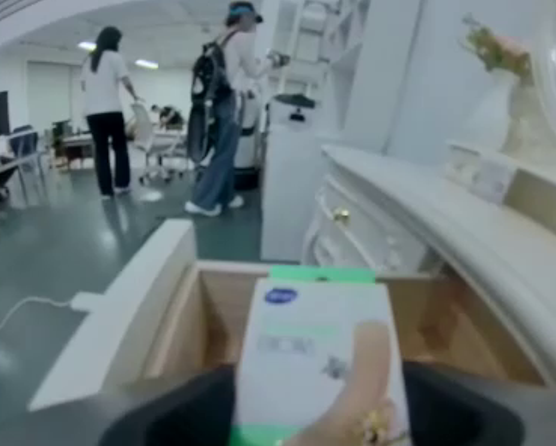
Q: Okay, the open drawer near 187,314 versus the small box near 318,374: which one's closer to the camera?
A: small box
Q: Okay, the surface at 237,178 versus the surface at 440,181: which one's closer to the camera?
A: surface at 440,181
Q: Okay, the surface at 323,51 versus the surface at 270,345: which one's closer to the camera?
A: surface at 270,345
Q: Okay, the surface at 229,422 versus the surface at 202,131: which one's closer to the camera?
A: surface at 229,422
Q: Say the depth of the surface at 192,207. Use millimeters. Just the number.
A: 1786
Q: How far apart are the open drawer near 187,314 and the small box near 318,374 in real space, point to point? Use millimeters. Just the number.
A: 97
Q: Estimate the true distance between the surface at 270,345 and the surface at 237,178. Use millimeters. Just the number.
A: 2443
